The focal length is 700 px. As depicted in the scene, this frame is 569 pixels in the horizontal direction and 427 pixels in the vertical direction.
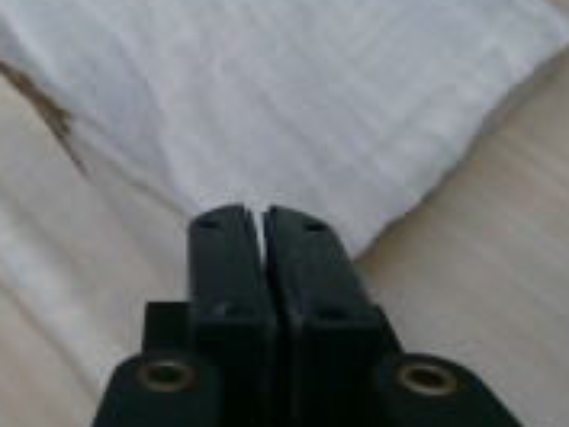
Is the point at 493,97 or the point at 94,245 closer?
the point at 94,245

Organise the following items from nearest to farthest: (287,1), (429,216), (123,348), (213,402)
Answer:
1. (213,402)
2. (123,348)
3. (429,216)
4. (287,1)

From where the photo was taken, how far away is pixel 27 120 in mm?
170

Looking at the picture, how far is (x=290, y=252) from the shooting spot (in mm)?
90

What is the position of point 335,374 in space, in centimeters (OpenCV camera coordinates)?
(0.5, 1.7, 7.5)

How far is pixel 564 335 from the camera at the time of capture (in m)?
0.152

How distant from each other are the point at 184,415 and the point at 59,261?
97 mm

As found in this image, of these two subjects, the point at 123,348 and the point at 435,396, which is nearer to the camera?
the point at 435,396

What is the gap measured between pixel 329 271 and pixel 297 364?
1.5cm

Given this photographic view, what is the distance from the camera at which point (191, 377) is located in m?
0.069

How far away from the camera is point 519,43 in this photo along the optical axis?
18.3 centimetres

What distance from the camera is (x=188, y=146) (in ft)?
0.547

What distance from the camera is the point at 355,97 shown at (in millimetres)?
176

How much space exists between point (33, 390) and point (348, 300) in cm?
8.6

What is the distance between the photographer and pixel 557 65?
0.611 ft

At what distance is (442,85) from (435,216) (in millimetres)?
35

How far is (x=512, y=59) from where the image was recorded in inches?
7.10

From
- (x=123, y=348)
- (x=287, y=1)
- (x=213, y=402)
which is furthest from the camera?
(x=287, y=1)

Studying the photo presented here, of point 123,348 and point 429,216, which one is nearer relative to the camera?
point 123,348

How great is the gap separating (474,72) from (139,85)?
83 mm

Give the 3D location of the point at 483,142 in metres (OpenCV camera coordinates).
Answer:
(0.047, -0.017, 0.175)

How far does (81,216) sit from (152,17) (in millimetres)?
62

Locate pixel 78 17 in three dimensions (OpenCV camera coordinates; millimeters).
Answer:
(-56, -54, 184)
